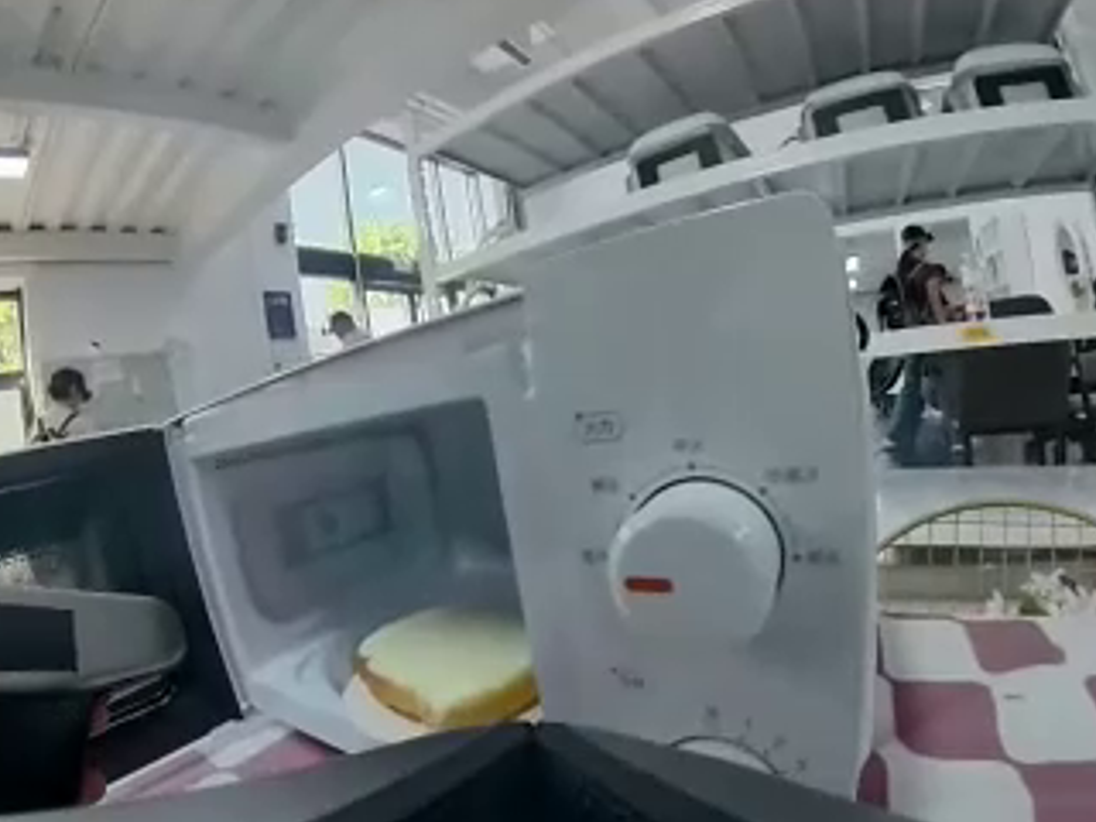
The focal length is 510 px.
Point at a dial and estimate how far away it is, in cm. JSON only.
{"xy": [690, 559], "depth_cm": 10.5}
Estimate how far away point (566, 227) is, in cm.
131.4
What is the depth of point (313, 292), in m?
4.671
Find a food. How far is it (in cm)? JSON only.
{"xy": [446, 662], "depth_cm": 25.4}
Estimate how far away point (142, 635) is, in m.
0.141
